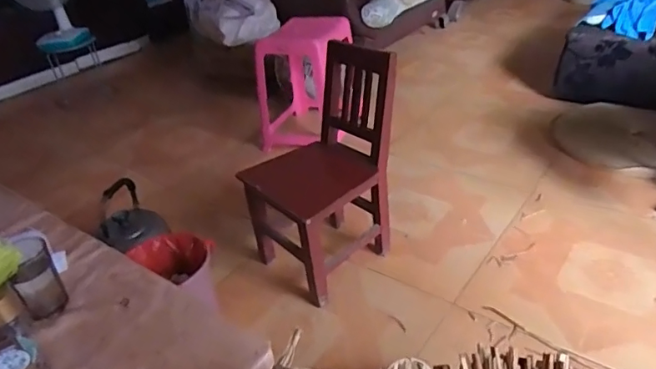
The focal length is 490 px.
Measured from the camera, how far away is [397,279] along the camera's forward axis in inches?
51.75

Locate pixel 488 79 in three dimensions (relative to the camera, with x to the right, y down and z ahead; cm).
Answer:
(81.2, -52.9, 248.7)

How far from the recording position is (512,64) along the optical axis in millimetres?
2645

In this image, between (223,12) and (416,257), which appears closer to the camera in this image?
(416,257)

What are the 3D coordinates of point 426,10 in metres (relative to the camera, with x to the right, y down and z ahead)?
(0.536, -0.951, 2.690)

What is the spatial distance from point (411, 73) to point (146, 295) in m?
2.176

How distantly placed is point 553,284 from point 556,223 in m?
0.246

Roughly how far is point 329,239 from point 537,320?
624 mm

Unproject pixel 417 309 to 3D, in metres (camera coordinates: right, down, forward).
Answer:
(0.226, 0.314, 1.240)

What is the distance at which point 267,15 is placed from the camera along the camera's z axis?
7.735ft

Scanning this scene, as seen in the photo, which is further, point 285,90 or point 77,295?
point 285,90

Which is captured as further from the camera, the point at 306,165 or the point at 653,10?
the point at 653,10

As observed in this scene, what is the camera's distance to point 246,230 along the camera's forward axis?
163.1cm

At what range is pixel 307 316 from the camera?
4.192ft

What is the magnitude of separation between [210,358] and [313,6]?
6.311ft

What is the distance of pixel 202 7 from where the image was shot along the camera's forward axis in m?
2.308

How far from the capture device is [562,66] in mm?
1996

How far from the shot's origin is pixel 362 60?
1.241 meters

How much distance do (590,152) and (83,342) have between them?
168.1 cm

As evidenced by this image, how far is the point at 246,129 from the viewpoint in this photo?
2.283 meters

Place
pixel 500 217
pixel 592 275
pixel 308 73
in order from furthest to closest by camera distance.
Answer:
pixel 308 73
pixel 500 217
pixel 592 275

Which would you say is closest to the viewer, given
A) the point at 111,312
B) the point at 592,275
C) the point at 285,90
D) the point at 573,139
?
the point at 111,312

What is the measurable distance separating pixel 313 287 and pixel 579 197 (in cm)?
89.6
